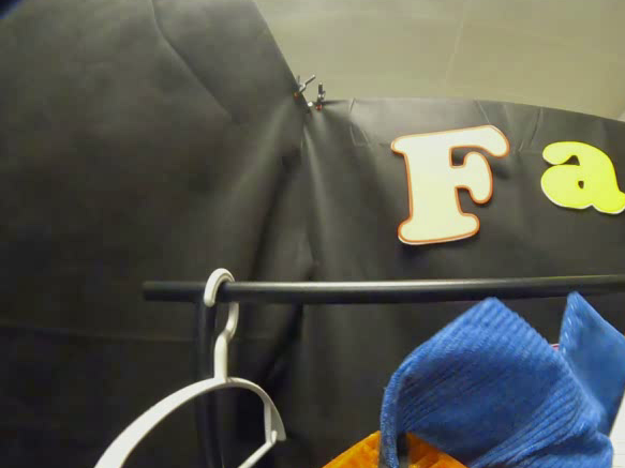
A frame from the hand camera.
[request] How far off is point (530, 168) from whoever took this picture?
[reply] Around 27.2 inches.
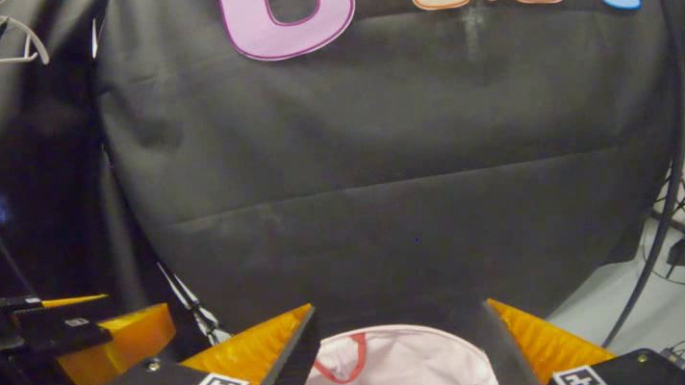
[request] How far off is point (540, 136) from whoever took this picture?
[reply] Around 19.0 inches.
